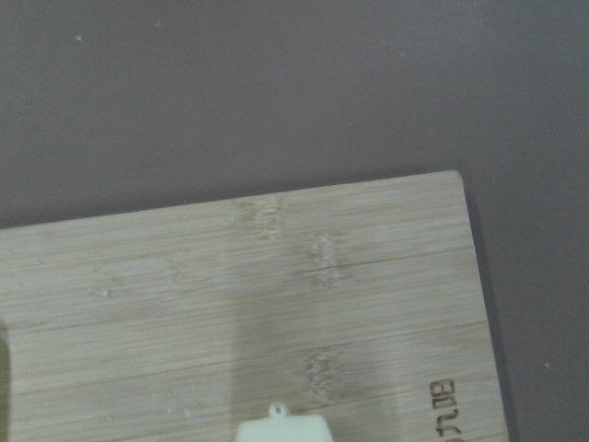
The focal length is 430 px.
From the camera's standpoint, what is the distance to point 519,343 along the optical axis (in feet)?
0.629

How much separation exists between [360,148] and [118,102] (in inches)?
4.34

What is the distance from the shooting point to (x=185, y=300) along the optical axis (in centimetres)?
16.6

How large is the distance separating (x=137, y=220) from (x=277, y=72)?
0.091m

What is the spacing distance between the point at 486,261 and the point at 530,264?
2.2 centimetres

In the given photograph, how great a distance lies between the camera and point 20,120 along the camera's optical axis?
0.187 meters

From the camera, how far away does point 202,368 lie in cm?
16.3

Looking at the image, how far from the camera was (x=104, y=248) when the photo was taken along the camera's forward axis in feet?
0.549

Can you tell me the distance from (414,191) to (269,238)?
0.063 metres

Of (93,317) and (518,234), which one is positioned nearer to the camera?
(93,317)

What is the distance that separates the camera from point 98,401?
16.0 centimetres

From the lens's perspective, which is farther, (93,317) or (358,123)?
(358,123)

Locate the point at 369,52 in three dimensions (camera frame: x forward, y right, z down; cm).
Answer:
(20.0, 3.5, -8.0)

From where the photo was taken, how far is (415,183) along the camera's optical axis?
0.176m

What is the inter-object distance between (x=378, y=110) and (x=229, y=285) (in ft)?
0.343

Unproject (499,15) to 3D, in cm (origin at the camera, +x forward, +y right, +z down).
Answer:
(20.6, 9.9, -10.1)

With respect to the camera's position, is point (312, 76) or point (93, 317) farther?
point (312, 76)

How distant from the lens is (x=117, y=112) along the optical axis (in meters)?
0.190

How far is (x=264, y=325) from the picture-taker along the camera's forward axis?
0.166 meters

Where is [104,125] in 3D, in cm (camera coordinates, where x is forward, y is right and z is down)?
(18.9, -8.4, -4.3)

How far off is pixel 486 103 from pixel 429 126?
0.030 meters
